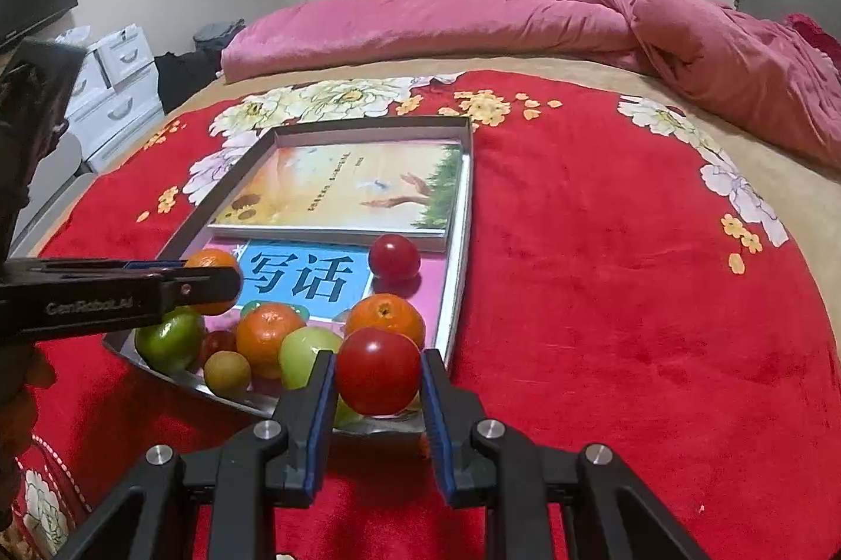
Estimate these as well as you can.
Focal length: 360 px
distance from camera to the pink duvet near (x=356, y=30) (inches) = 24.4
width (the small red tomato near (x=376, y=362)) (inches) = 1.0
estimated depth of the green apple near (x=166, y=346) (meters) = 0.186
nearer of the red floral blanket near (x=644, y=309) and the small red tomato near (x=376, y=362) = small red tomato
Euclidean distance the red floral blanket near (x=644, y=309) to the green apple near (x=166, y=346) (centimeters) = 29.1
